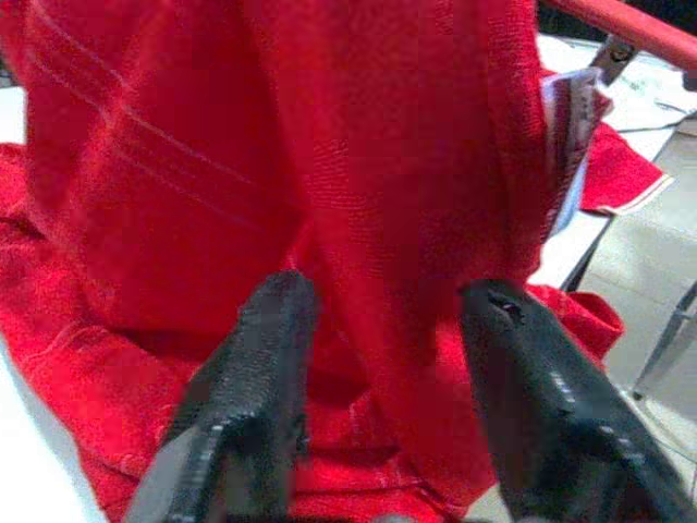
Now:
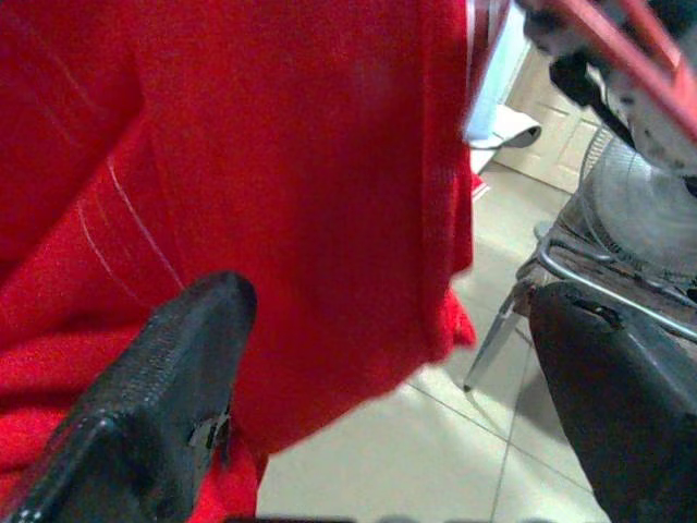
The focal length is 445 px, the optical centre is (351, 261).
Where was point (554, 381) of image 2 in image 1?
on the gripper
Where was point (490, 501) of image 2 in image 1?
out of view
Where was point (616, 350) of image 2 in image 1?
on the gripper
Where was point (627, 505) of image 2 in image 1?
on the gripper
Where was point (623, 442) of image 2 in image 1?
on the gripper
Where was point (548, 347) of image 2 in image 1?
on the gripper
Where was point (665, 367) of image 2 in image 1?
on the gripper
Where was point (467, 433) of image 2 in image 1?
hidden
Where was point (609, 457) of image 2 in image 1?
on the gripper
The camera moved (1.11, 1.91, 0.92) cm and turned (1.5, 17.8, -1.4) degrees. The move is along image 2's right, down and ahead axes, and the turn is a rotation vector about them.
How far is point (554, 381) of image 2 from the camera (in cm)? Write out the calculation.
Match in image 1: it moves with the camera, so can't triangulate
Estimated depth ≈ 8.9 cm
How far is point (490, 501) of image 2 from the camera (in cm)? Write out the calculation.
Match in image 1: out of view, so can't triangulate
Estimated depth ≈ 84.4 cm
